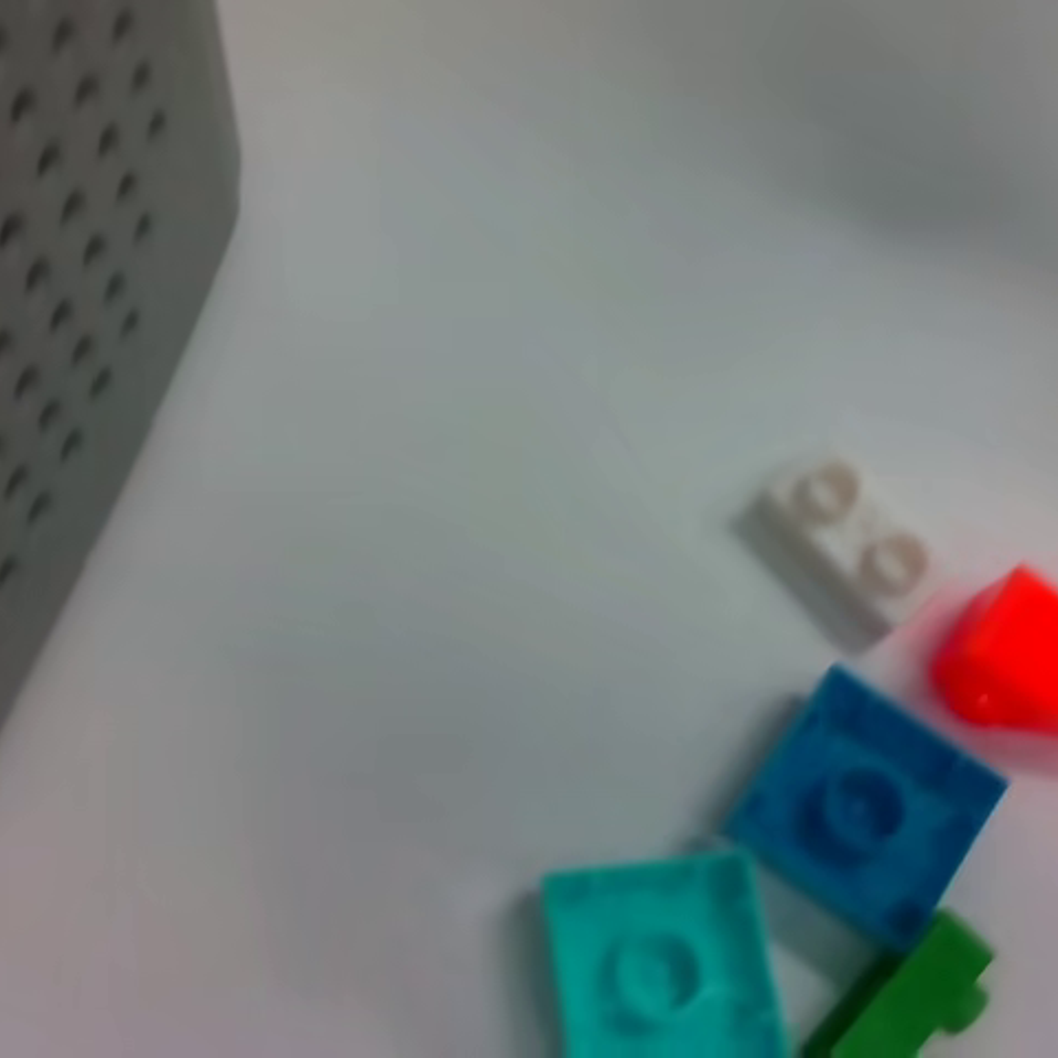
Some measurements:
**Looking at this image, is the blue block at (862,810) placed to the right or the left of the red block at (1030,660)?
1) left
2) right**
1

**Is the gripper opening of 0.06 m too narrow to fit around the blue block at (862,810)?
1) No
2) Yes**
1

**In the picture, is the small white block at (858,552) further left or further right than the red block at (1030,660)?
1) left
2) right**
1

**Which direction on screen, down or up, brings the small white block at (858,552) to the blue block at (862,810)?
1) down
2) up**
1

